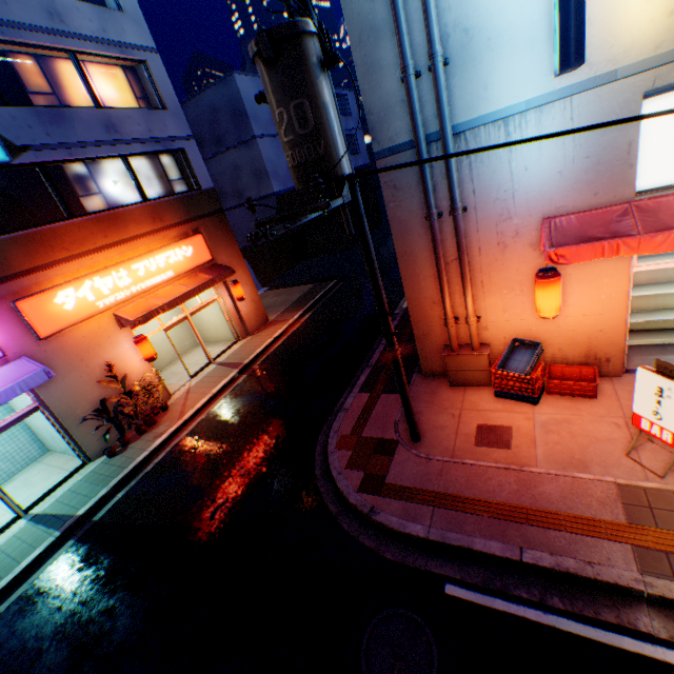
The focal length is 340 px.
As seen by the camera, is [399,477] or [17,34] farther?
[17,34]

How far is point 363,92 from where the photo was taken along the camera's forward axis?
670 cm

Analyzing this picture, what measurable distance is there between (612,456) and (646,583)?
2.11 m

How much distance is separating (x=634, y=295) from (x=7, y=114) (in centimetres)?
1650

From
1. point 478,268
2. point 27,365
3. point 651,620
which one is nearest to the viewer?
point 651,620

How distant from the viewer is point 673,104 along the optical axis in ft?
17.4

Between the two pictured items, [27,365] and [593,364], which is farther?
[27,365]

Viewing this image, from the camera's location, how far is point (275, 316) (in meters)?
18.2

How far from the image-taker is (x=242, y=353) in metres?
15.0

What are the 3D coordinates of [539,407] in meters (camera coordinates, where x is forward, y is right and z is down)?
(7.36, 4.42, 1.53)

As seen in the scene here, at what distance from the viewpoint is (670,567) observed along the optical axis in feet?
14.3

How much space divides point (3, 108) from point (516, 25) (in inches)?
486

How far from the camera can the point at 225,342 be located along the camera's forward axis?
663 inches

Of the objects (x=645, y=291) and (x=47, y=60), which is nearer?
(x=645, y=291)

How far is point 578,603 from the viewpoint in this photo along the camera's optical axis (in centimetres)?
446

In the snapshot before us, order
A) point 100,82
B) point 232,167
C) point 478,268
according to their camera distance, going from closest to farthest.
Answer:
point 478,268
point 100,82
point 232,167

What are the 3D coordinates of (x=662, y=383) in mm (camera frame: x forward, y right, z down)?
(4988, 4825, 694)

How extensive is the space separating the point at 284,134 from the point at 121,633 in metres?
8.45

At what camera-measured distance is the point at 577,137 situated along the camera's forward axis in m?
5.77

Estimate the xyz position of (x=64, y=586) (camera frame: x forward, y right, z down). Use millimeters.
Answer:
(7090, -5727, 5240)

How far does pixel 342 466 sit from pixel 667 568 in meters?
5.20

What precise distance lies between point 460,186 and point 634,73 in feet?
9.26

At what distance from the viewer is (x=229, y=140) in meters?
19.3
